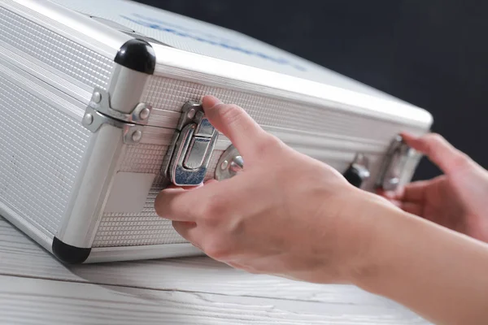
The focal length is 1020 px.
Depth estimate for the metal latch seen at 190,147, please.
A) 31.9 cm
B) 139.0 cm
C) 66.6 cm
C
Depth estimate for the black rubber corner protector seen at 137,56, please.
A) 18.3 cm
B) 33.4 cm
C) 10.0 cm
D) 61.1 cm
D
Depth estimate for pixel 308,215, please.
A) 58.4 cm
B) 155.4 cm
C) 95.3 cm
A
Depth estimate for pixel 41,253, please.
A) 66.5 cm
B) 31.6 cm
A
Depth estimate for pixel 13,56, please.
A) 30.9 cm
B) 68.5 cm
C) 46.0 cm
B
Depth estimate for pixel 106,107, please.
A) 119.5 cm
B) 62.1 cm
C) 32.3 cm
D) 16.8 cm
B
